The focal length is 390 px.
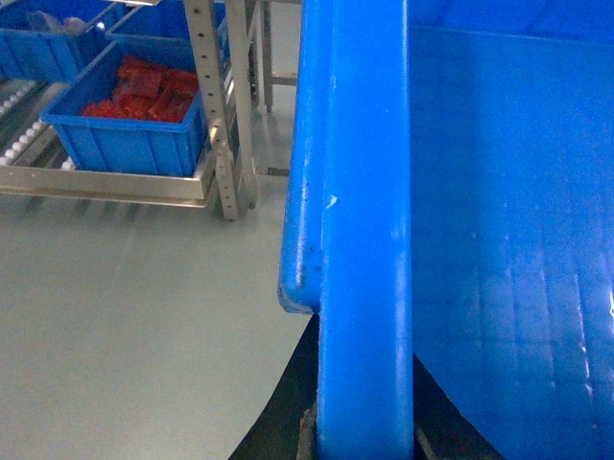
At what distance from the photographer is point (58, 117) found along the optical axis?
3.114ft

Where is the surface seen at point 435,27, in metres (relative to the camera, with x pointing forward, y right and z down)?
(0.275, 0.085, -0.151)

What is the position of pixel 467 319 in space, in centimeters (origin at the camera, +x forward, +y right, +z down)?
(22.4, 8.8, 4.7)

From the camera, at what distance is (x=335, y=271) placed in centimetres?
6.6

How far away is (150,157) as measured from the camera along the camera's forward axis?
1033 millimetres

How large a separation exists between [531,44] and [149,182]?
0.999 m

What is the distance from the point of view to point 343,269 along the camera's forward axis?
0.066 metres

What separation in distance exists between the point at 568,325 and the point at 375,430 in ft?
0.729

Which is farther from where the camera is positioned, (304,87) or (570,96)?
(570,96)

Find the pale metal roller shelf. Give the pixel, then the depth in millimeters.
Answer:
(106, 183), 1068 millimeters

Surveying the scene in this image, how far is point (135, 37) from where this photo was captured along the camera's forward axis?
4.047ft

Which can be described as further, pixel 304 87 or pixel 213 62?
pixel 213 62

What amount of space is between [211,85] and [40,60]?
79.4cm

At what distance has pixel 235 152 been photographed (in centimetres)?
133.7

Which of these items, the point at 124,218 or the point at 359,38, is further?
the point at 124,218

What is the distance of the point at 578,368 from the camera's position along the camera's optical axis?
0.740 ft

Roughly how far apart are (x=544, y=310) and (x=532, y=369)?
0.115ft

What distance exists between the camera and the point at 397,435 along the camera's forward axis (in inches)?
2.38
